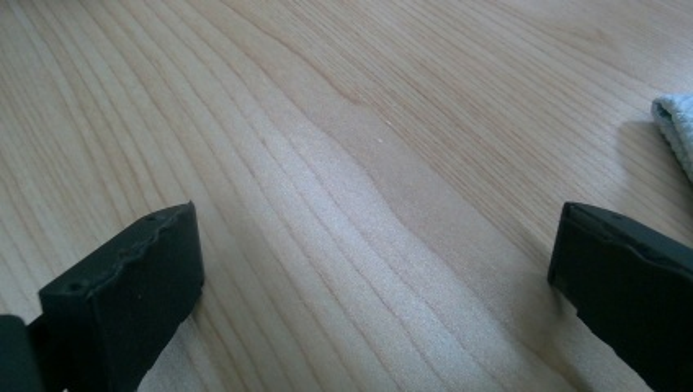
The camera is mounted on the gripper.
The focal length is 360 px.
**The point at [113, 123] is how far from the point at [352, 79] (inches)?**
3.2 in

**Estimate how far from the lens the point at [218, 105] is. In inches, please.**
4.8 in

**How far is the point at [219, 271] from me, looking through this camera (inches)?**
3.7 in

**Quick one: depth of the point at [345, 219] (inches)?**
4.0 in

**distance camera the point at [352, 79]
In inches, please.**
5.0 in

